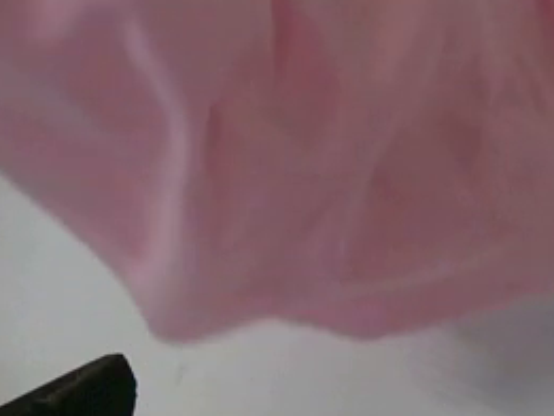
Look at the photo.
Measured from the camera, is the point at <83, 213> farther than the point at <132, 26>? Answer: Yep.
Check the photo: how much farther is the point at <151, 395> than the point at <482, 374>? No need to be exact. Answer: Approximately 16 cm.
Please tell me the depth of the point at <542, 204> as seen from the camera. No need to be exact. Answer: Approximately 29 cm.
